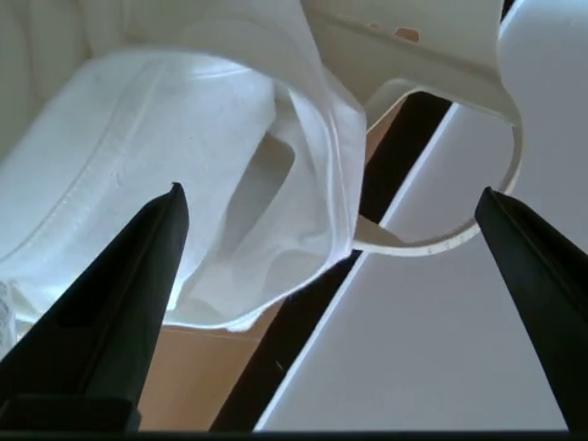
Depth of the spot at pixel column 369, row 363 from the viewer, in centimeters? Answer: 68.8 cm
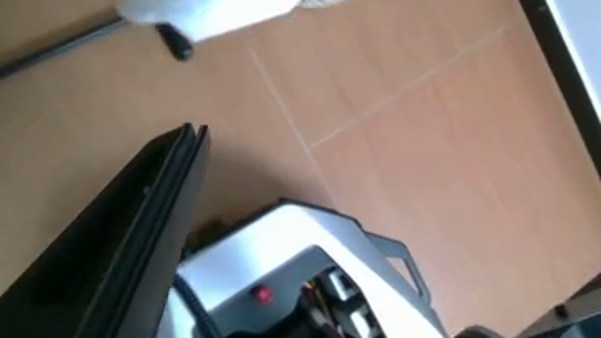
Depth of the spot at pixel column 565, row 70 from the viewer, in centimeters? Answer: 158.2 cm
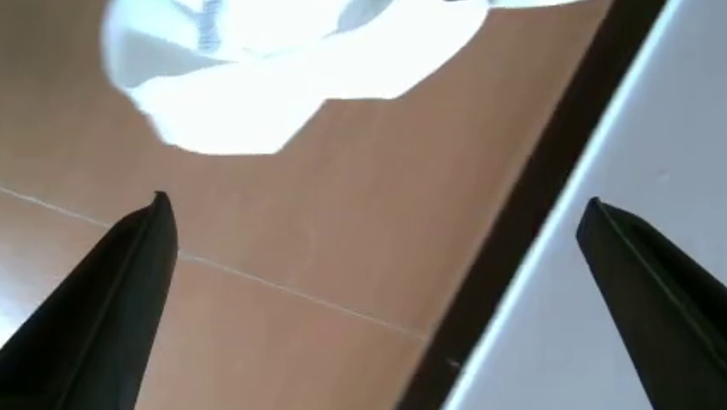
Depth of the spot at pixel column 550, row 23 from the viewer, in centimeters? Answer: 81.8 cm
